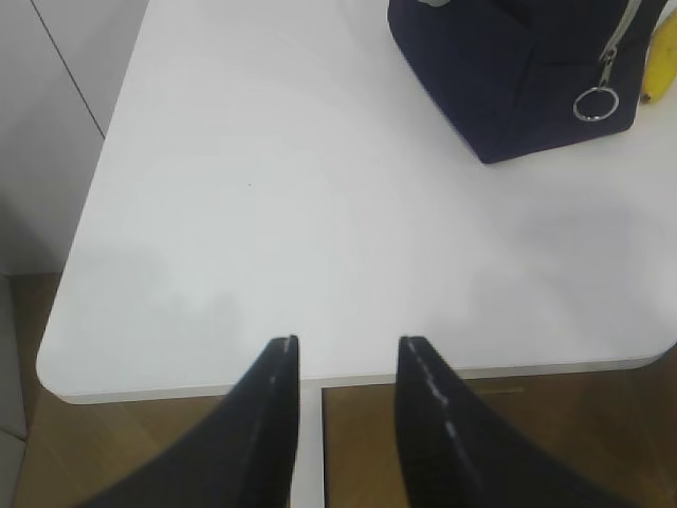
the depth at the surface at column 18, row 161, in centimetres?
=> 100.0 cm
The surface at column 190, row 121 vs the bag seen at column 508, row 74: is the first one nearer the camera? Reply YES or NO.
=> NO
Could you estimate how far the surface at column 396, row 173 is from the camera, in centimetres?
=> 42.3 cm
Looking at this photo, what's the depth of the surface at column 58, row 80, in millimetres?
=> 858 mm
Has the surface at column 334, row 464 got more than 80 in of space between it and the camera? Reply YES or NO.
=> NO
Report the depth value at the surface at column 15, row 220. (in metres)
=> 1.154 m
